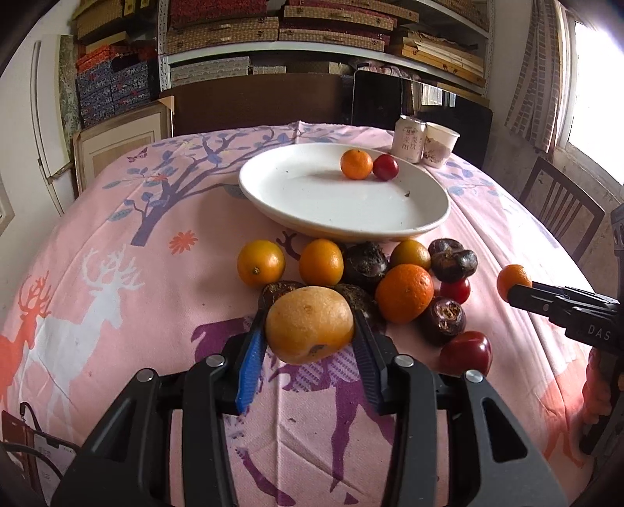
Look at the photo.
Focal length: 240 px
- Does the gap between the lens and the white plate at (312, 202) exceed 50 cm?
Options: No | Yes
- No
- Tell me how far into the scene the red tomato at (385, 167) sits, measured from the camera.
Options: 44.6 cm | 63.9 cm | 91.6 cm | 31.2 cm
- 31.2 cm
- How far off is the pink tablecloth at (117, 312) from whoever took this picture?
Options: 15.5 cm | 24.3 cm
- 15.5 cm
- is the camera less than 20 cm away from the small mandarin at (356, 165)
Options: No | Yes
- No
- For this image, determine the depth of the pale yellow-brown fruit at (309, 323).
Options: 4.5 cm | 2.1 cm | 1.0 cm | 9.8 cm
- 9.8 cm
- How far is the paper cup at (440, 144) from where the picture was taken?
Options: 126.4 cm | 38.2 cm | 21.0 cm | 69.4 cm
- 38.2 cm
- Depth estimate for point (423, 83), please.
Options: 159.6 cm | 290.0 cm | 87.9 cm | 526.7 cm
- 87.9 cm
